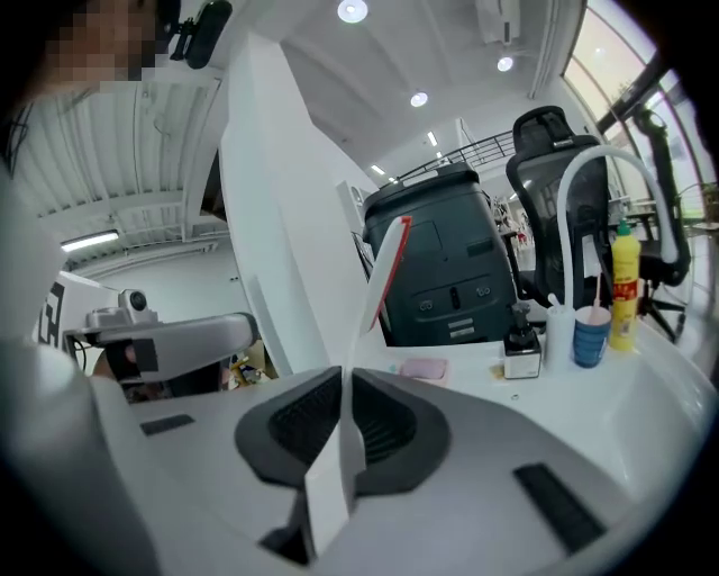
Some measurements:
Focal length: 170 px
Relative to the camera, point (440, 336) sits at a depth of 0.622 metres.
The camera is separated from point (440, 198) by 0.556 metres.
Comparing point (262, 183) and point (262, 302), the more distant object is point (262, 302).
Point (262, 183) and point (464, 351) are 0.620 metres apart.
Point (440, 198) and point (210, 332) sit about 0.718 metres from each other.
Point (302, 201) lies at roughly 0.381 metres from the camera.
